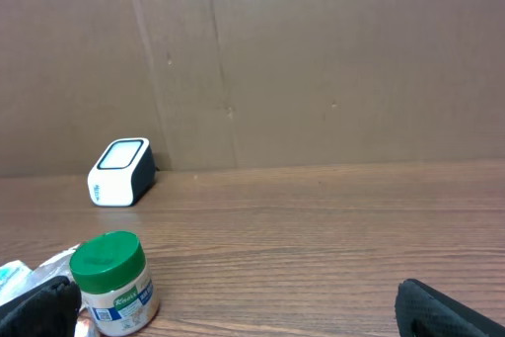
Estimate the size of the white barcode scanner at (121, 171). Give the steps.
Physical size: about 11.5 cm
Edges: (90, 171), (154, 171)
Size in pixels = 154 - 90 = 64 px
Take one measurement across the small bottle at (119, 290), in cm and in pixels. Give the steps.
Physical size: about 9.9 cm
Edges: (97, 237), (136, 330)
Size in pixels = sqrt((136 - 97)^2 + (330 - 237)^2) = 101 px
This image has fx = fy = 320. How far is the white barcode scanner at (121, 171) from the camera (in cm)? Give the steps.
Distance = focal length * physical size / size in pixels = 320 * 11.5 / 64 = 57.5 cm
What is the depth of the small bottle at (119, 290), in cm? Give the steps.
Distance = focal length * physical size / size in pixels = 320 * 9.9 / 101 = 31.4 cm
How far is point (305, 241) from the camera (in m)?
0.413
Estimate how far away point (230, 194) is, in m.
0.559
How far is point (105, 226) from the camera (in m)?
0.517
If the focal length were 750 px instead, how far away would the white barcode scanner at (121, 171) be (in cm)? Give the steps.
Distance = focal length * physical size / size in pixels = 750 * 11.5 / 64 = 134.8 cm
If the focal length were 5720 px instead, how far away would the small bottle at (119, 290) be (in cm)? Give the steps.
Distance = focal length * physical size / size in pixels = 5720 * 9.9 / 101 = 560.7 cm
